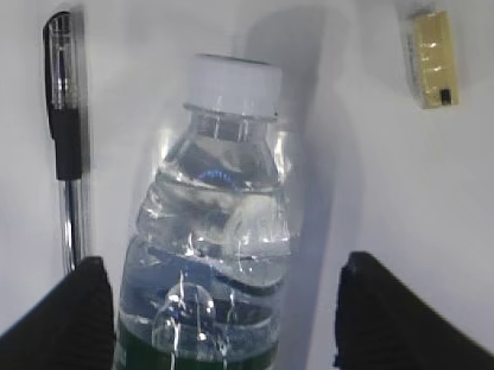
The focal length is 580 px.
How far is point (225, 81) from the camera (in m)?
0.192
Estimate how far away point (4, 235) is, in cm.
26.5
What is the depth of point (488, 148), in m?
0.217
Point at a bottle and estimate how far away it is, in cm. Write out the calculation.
Position in the image: (206, 302)
Edge pixels: (126, 249), (285, 277)
Size in the image = √((285 − 126)² + (277 − 249)²) = 161 px
True size ≈ 5.8 cm
Distance from the camera = focal length × true size ÷ size in the image = 580 × 5.8 ÷ 161 = 20.9 cm
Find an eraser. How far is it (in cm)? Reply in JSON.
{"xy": [434, 59], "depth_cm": 19.6}
